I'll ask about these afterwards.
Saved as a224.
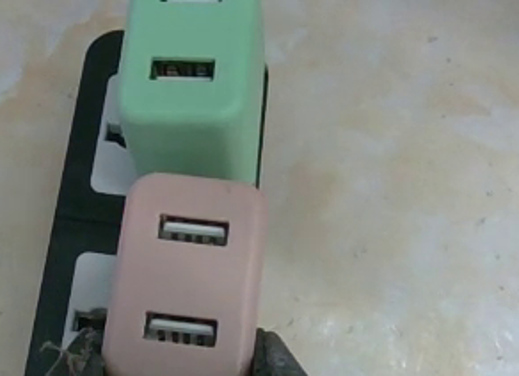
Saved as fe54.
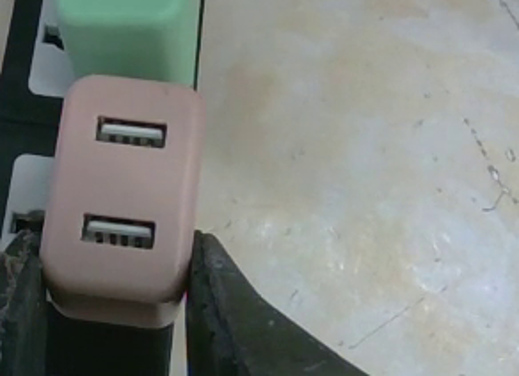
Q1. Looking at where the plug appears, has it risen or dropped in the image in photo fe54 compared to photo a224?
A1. risen

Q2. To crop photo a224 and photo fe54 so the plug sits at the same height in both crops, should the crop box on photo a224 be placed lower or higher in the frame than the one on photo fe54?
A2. lower

